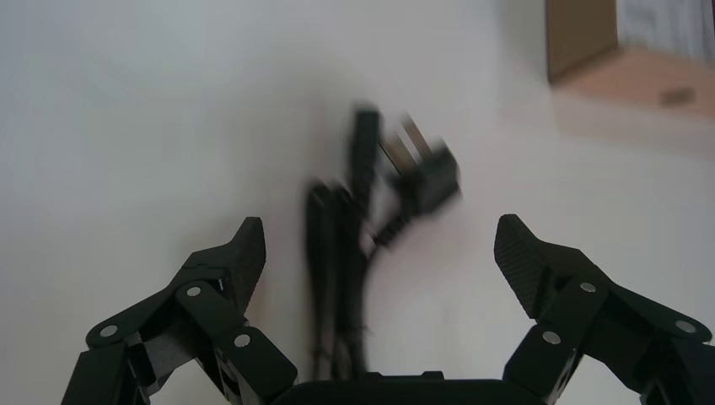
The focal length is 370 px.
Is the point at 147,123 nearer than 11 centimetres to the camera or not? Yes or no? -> no
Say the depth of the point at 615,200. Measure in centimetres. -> The camera is 27.7 centimetres from the point at 615,200.
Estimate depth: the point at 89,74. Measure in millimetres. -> 159 millimetres.
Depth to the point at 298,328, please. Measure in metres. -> Looks like 0.185 metres.
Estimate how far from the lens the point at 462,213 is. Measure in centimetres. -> Estimated at 23.0 centimetres.
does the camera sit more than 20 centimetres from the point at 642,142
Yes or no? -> yes
